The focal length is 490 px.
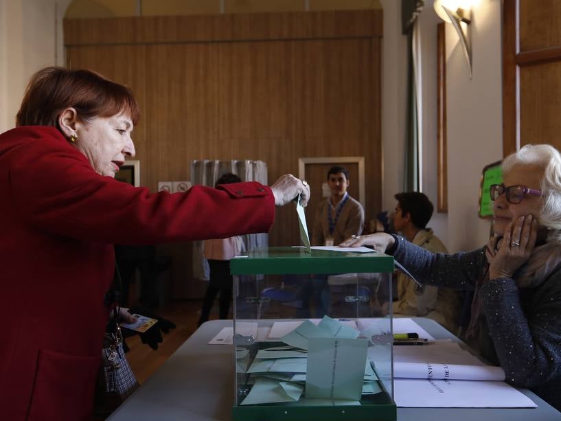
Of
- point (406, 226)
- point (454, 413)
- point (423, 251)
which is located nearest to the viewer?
point (454, 413)

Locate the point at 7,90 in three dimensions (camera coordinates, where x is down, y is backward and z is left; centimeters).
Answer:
(-138, -572, 316)

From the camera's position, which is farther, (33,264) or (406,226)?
(406,226)

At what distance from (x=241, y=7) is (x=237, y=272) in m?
6.44

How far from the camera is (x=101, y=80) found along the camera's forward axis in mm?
1148

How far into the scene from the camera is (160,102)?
6.58 metres

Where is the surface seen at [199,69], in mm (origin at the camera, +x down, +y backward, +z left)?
(-1883, -6579, 1082)

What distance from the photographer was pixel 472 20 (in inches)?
118

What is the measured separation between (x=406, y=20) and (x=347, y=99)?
1642 mm

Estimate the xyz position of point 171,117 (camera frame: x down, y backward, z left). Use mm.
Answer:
(-1241, -6581, 1461)

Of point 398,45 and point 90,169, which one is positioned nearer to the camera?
point 90,169

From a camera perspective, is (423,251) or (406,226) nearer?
(423,251)

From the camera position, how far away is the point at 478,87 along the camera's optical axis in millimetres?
2920

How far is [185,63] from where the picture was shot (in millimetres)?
6584

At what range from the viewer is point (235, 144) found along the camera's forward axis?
6527mm

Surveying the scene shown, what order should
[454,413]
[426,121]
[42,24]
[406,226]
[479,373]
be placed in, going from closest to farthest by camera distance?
1. [454,413]
2. [479,373]
3. [406,226]
4. [426,121]
5. [42,24]

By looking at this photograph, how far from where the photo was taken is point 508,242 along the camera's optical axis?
128 cm

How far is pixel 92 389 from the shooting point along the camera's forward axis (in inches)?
41.5

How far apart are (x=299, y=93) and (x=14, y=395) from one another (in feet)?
19.6

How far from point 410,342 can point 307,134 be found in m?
5.28

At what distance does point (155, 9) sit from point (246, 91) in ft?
5.57

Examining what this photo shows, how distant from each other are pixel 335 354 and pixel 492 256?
2.30ft

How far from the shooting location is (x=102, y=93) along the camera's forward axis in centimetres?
113
